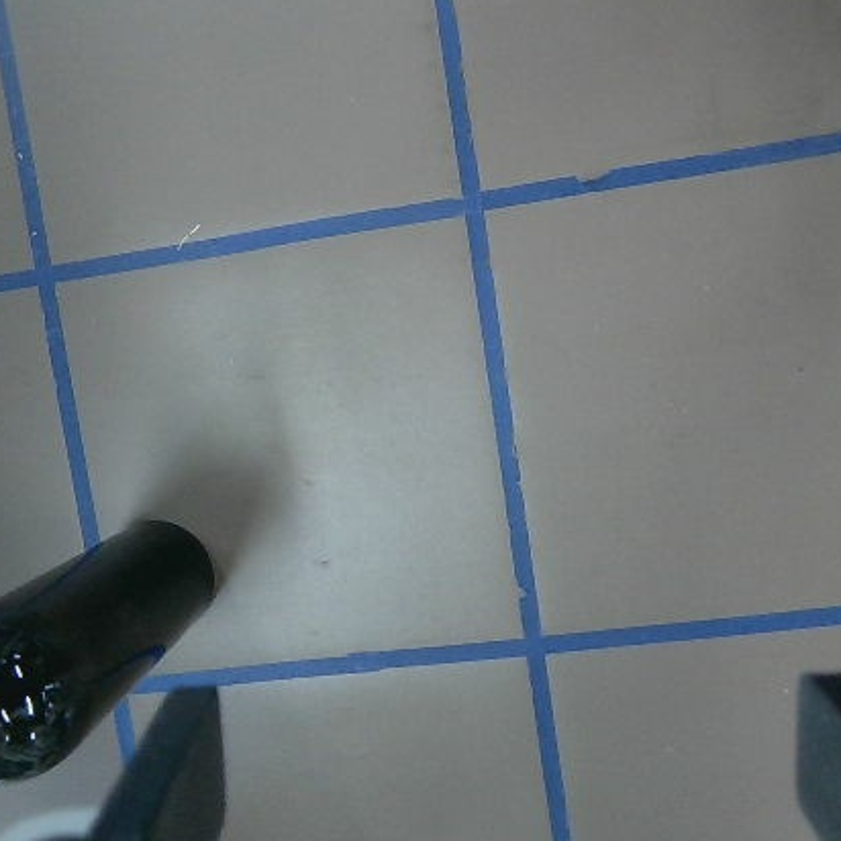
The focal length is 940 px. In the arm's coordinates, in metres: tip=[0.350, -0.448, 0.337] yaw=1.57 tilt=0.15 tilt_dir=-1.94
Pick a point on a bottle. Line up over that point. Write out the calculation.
Bottle: pixel (23, 676)
Going straight down, the gripper lands at: (546, 434)
Error right in the picture ~ -0.200 m
Error up in the picture ~ -0.074 m
Picture right, in the arm's axes = (cos(yaw), sin(yaw)) = (cos(1.57), sin(1.57)) = (0.001, 1.000)
Picture up, in the arm's axes = (-sin(yaw), cos(yaw)) = (-1.000, 0.001)
Move = error right * picture right + error up * picture up = -0.200 * (0.001, 1.000) + (-0.074) * (-1.000, 0.001) = (0.074, -0.200) m
Goal = tip + move = (0.350, -0.448) + (0.074, -0.200) = (0.424, -0.648) m
Distance to move = sqrt(0.074**2 + (-0.200)**2) = 0.213 m
Lined up before the move (within 0.02 m)? 0.213 >= 0.02, so no
